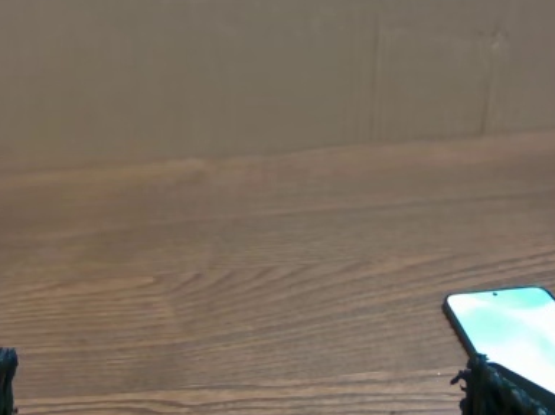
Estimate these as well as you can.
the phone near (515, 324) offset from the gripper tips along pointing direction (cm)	17.6
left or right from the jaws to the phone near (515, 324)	right
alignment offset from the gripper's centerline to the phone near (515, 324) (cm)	right: 18.0 / down: 12.9
